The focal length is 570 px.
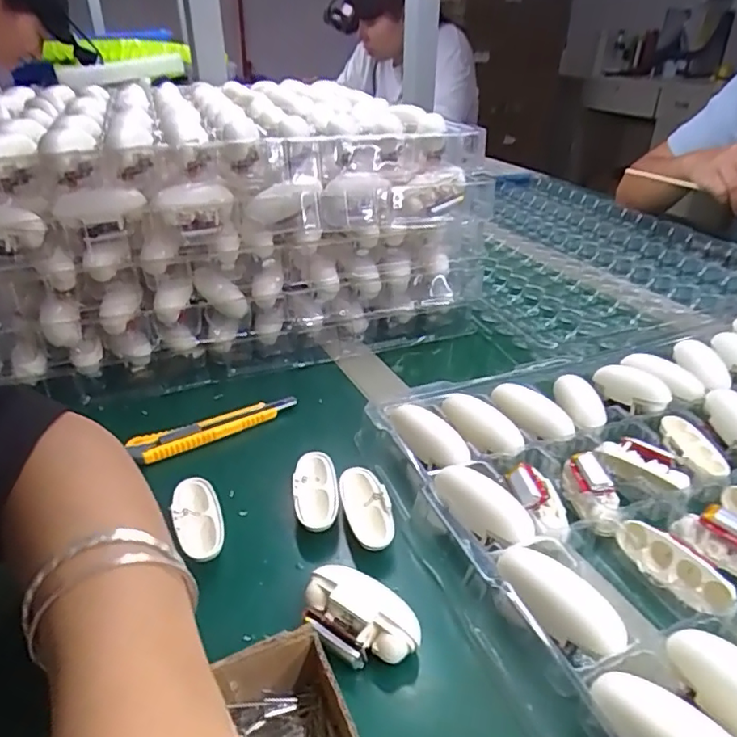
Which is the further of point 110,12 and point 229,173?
point 110,12

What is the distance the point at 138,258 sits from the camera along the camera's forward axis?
456 mm

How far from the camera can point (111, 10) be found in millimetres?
2247

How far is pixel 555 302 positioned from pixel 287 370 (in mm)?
295

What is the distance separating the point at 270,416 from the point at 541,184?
0.819 metres

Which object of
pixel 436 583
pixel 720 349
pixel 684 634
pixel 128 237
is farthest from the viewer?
pixel 720 349

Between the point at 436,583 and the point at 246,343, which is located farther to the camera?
the point at 246,343

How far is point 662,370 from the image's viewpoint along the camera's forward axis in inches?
18.21

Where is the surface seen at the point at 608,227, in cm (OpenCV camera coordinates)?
(34.8, -20.4, 82.6)

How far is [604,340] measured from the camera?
1.781ft

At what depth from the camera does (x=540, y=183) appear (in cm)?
106.4

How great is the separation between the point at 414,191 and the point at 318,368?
7.13 inches

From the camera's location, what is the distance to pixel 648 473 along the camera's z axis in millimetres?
377

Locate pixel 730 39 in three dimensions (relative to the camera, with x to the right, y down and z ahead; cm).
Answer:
(132.3, -120.2, 208.0)

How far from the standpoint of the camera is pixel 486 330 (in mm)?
593

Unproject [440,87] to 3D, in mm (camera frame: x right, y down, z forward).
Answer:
(196, -761, 1545)

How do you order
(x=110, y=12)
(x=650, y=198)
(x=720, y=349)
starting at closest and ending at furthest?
(x=720, y=349), (x=650, y=198), (x=110, y=12)

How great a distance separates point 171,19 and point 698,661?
103.76 inches

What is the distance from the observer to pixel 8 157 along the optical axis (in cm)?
39.6

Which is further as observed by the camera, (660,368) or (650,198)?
(650,198)

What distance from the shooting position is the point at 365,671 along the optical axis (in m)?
0.283

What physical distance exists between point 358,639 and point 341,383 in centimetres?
26.4

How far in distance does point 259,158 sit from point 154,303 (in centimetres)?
14.7
